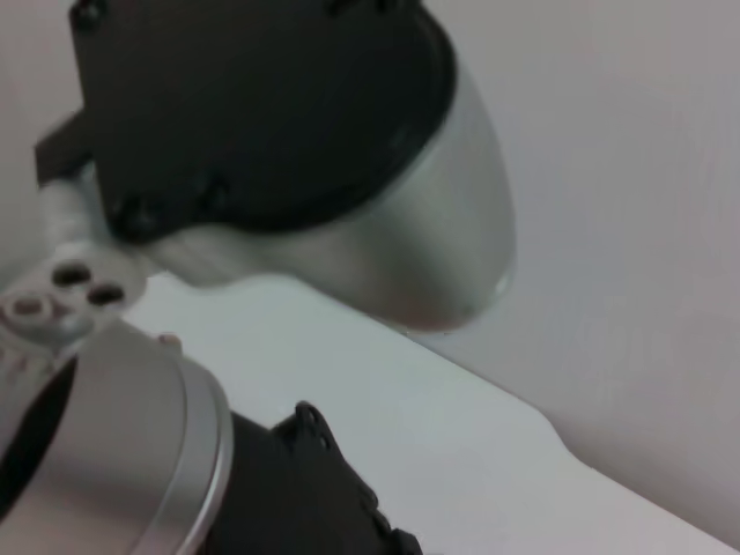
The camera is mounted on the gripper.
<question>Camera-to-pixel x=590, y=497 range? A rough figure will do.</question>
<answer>45 cm</answer>
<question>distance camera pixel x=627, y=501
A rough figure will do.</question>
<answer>45 cm</answer>
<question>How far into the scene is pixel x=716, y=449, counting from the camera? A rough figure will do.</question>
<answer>42 cm</answer>
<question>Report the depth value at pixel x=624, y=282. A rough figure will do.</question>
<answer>42 cm</answer>
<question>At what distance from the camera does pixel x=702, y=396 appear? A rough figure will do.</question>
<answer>41 cm</answer>
